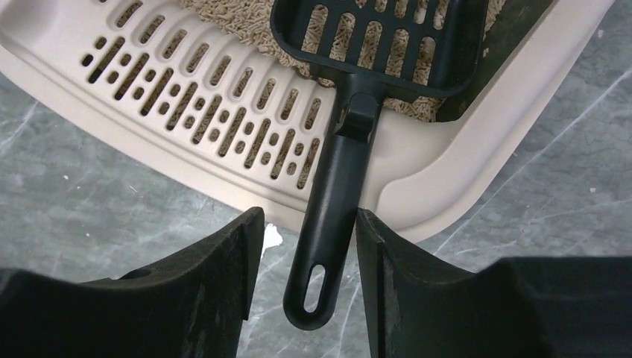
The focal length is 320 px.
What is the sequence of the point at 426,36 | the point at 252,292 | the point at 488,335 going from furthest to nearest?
the point at 426,36, the point at 252,292, the point at 488,335

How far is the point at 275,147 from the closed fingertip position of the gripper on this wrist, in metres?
0.037

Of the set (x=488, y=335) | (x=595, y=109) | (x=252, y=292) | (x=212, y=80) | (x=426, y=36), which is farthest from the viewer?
(x=595, y=109)

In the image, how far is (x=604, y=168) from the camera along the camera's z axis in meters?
0.233

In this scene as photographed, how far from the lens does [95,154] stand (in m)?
0.228

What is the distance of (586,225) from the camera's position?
24.0cm

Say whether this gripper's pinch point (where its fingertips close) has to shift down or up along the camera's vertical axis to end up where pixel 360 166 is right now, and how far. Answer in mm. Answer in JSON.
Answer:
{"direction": "up", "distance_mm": 23}

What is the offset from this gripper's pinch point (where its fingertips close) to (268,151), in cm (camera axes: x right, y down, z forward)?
(-1.9, -3.1, 0.2)

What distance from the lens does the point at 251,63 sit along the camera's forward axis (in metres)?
0.155

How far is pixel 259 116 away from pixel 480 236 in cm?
18.7

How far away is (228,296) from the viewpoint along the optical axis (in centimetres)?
9.6

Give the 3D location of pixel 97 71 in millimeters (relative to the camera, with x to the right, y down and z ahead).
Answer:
(-103, -49, 146)

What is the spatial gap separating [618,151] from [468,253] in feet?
0.423

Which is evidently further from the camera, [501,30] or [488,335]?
[501,30]

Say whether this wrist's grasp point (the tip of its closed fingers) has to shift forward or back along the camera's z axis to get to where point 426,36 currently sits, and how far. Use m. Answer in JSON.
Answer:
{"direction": "forward", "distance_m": 0.027}

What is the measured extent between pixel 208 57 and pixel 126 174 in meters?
0.131

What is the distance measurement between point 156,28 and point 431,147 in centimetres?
13.9

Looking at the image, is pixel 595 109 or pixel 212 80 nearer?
pixel 212 80

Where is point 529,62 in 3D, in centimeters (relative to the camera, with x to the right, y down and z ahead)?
(8.4, -4.7, 13.0)

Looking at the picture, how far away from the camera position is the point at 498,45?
0.577 feet

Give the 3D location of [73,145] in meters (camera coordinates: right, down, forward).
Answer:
(-0.177, -0.022, 0.227)

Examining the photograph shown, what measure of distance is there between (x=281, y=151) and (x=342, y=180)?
34mm

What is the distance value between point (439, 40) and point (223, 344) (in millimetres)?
174

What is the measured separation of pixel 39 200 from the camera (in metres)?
0.234

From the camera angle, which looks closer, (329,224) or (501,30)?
(329,224)

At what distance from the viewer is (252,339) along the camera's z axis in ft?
0.838

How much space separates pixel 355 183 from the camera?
144 mm
